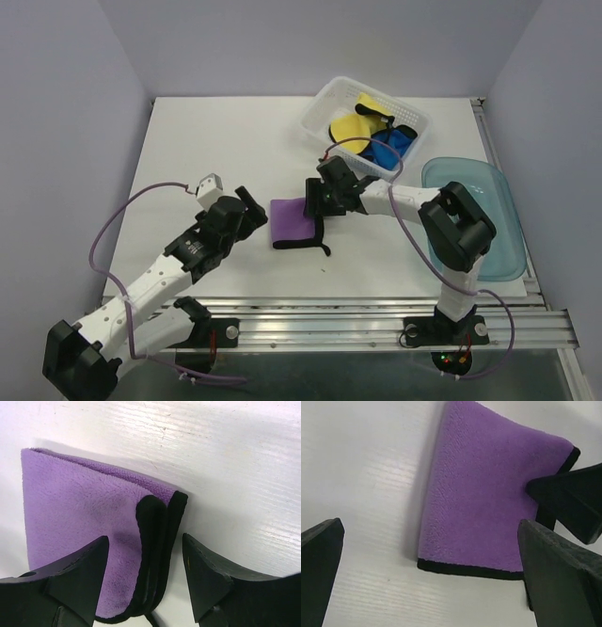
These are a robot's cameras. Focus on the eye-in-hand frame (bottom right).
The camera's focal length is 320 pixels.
[request] distance from camera to the towel at (429,552)? A rough figure will do.
[reply] 27 cm
[request] depth from camera for the spot at pixel (557,441)
A rough figure will do.
[reply] 31 cm
[request] Taking depth into account, what's the distance between the spot at pixel (458,587) and the towel at (429,552)? A rough figure will do.
[reply] 5 cm
[request] What's the depth of the spot at pixel (445,508) in this frame? A rough figure will do.
[reply] 27 cm
